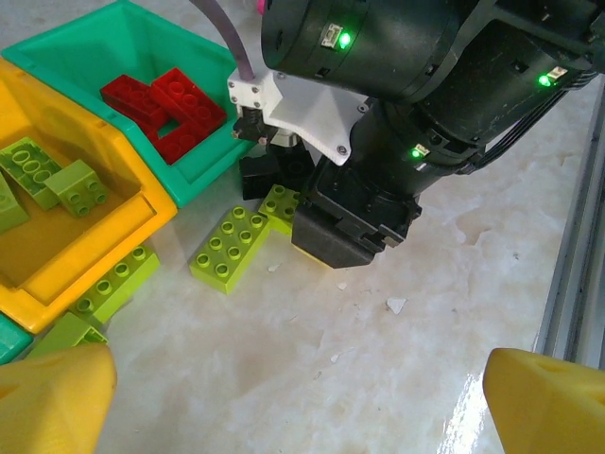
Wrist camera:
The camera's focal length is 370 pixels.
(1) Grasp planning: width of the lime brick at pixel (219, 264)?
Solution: 3.5 cm
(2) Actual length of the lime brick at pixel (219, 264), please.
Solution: 6.4 cm
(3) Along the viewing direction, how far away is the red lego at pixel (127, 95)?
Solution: 34.9 cm
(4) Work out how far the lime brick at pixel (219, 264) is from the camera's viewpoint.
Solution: 26.4 cm
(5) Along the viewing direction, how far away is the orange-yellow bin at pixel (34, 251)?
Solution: 27.7 cm
